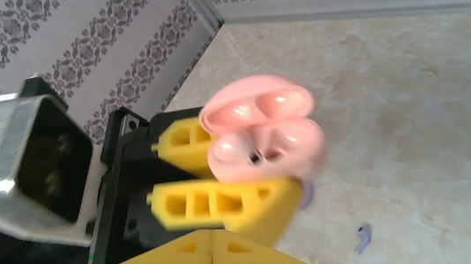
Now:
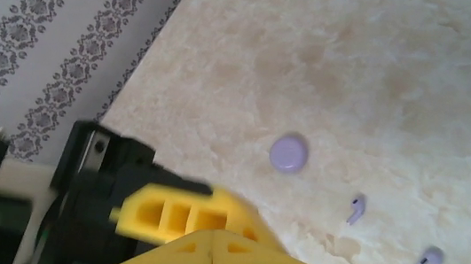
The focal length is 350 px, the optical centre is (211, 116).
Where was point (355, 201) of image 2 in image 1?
[360, 229]
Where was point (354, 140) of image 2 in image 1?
[355, 175]
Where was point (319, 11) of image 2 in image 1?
[315, 68]
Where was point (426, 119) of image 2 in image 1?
[418, 150]
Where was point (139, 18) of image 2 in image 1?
[156, 85]
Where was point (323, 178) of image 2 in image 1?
[329, 212]
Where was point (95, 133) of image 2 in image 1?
[127, 115]
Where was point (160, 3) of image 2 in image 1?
[175, 73]
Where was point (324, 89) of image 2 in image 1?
[324, 133]
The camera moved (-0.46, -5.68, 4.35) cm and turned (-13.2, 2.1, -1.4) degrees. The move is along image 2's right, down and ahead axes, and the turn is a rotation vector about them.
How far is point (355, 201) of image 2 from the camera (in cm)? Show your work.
In image 1: (360, 229)
Lens distortion: small
With the camera's turn undone = (360, 229) rotated by (13.2, -2.1, 1.4) degrees = (337, 147)
Parallax in y = 147 - 201 = -54 px
Pixels from centre = 147 - 116 = 31 px
Depth = (focal length × move down - pixels from centre × move ahead) / parallax = (350 × (-5.68) - 31 × 4.35) / (-54) = (-1988 - 134.85) / (-54) = -2122.85 / (-54) = 39.3 cm
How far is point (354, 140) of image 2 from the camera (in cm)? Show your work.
In image 1: (355, 175)
Lens distortion: small
With the camera's turn undone = (355, 175) rotated by (13.2, -2.1, 1.4) degrees = (338, 97)
Parallax in y = 97 - 140 = -43 px
Pixels from centre = 97 - 116 = -19 px
Depth = (focal length × move down - pixels from centre × move ahead) / parallax = (350 × (-5.68) - (-19) × 4.35) / (-43) = (-1988 - (-82.65)) / (-43) = -1905.35 / (-43) = 44.3 cm
